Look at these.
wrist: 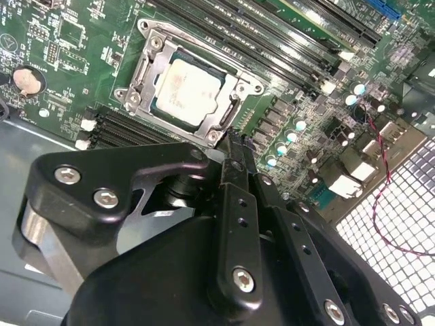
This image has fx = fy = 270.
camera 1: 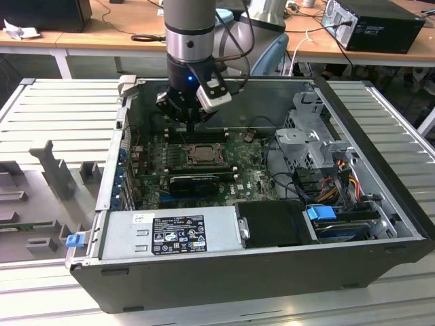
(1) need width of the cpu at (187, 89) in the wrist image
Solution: 1.8 inches.
